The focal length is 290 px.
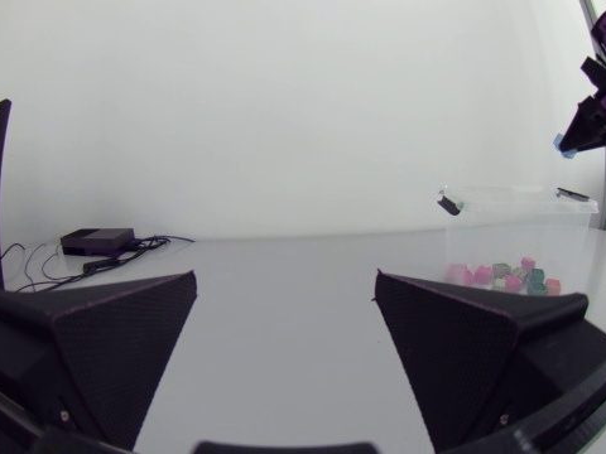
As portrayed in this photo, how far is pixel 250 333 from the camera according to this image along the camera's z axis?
0.388 meters

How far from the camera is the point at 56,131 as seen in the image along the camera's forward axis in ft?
2.316

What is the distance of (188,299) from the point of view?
0.318ft

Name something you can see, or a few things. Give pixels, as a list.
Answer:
- container [519, 201]

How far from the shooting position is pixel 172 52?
0.662m

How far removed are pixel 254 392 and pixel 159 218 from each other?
2.232ft

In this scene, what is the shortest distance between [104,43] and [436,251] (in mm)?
1188

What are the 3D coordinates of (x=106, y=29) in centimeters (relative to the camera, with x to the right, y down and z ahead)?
(-65.5, -65.6, 61.8)

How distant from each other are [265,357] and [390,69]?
2.497 ft

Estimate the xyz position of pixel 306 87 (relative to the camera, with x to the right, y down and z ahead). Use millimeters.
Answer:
(12, -374, 706)

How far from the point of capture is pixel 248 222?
80.4 centimetres

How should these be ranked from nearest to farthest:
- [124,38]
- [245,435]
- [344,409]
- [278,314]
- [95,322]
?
[95,322] → [245,435] → [344,409] → [278,314] → [124,38]

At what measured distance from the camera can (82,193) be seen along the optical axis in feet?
2.527

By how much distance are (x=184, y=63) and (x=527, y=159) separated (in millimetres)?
1161

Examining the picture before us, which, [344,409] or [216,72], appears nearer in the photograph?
[344,409]

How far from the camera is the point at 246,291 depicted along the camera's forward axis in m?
0.514

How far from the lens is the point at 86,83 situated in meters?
0.668

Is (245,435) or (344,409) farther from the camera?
(344,409)
